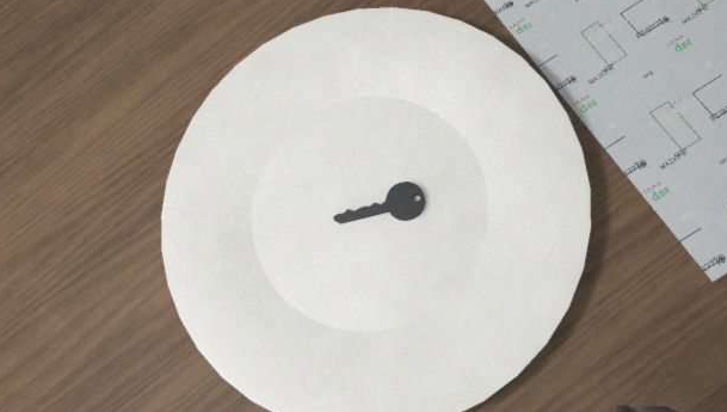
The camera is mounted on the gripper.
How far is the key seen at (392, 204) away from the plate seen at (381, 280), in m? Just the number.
0.043
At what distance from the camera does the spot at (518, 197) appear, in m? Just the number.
0.323
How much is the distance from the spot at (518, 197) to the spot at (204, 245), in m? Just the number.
0.182
